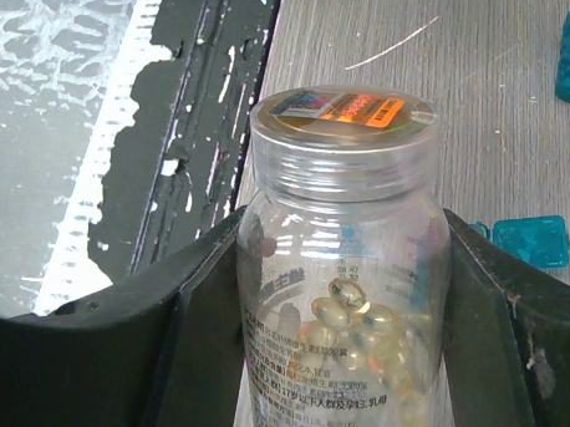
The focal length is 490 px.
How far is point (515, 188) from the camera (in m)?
0.308
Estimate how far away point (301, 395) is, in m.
0.102
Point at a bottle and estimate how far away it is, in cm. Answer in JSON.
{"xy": [342, 238], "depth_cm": 9.5}
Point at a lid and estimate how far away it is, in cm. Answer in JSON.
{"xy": [326, 142], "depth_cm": 9.1}
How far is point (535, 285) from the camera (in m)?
0.085
